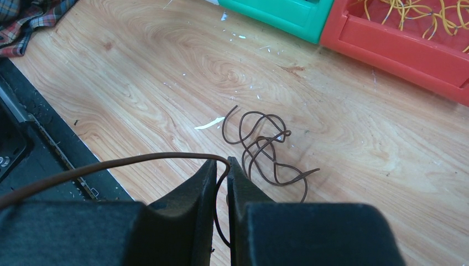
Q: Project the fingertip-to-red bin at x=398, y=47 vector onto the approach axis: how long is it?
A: 3.0 inches from the fingertips.
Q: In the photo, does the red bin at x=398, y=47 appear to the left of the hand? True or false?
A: false
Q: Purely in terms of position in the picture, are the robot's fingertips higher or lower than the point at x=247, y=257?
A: In the picture, the robot's fingertips appear higher than the point at x=247, y=257.
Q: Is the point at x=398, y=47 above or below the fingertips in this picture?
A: In the picture, the point at x=398, y=47 is above the fingertips.
